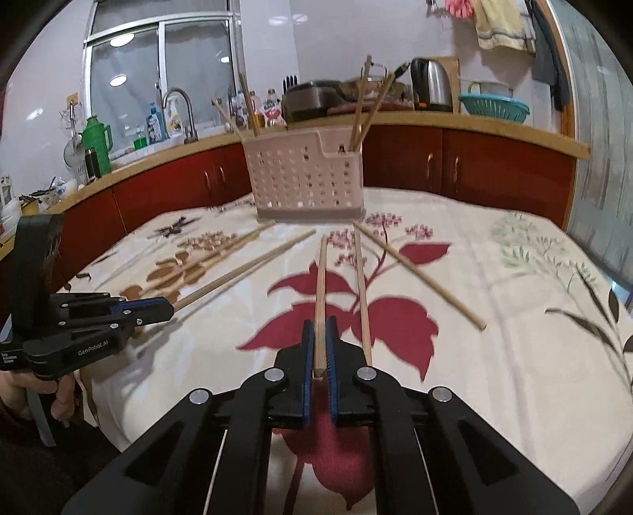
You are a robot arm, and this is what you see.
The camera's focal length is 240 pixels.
(1) Identify whichever of the spot at <217, 211> and the pink perforated plastic utensil basket located at <305, 180> lies farther from the camera.
Solution: the spot at <217, 211>
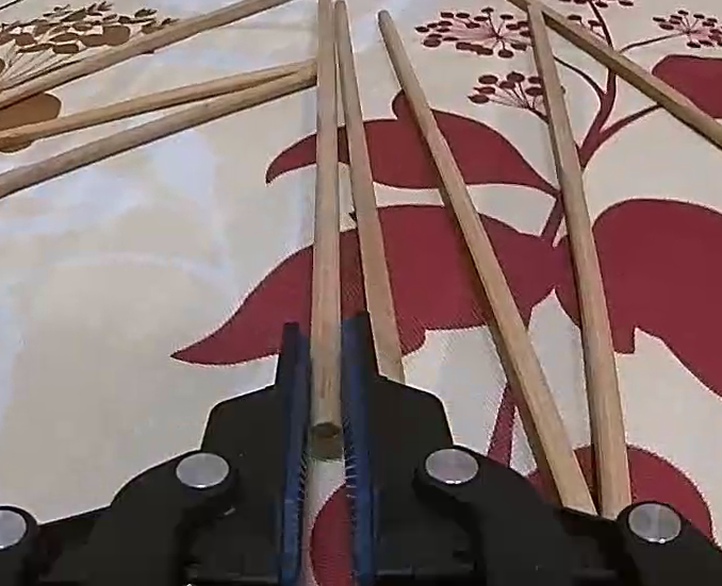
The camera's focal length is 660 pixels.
(2) Identify whichever of the spot at <652, 213> and the spot at <5, 422> lies farther from the camera.
Solution: the spot at <652, 213>
